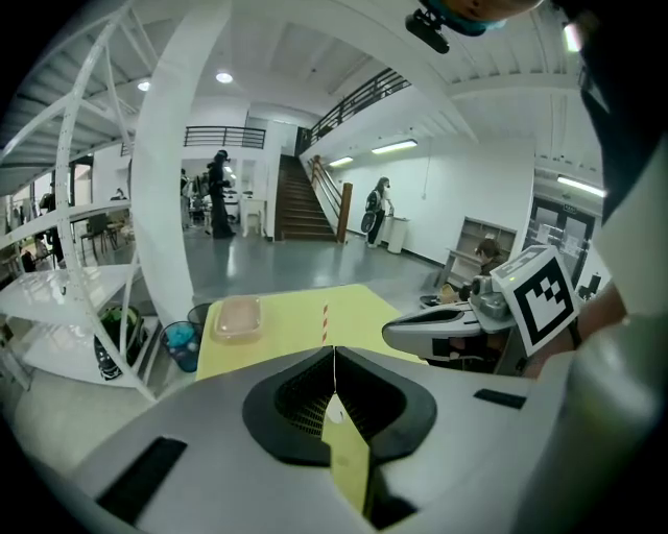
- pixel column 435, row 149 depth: 2.389 metres
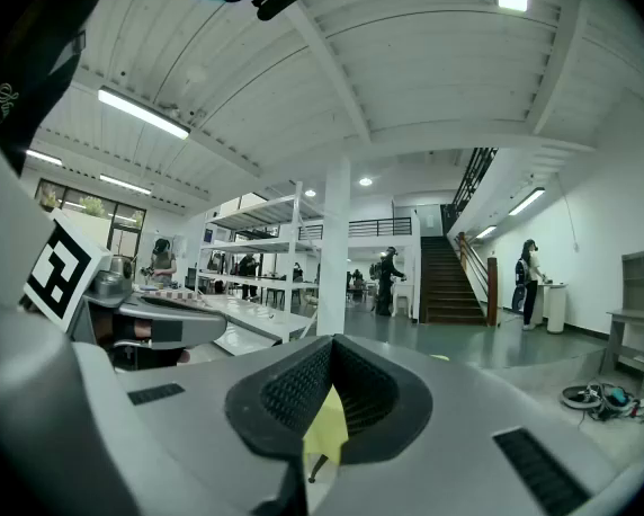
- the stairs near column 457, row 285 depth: 3.471 metres
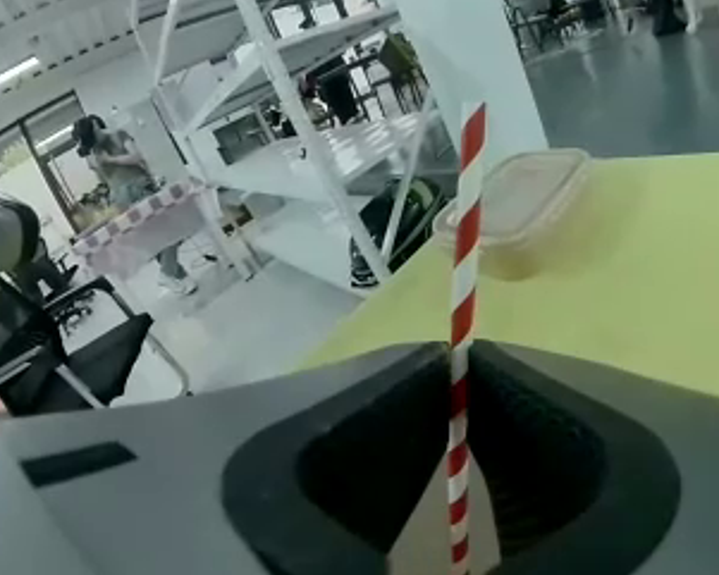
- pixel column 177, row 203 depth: 2.163 metres
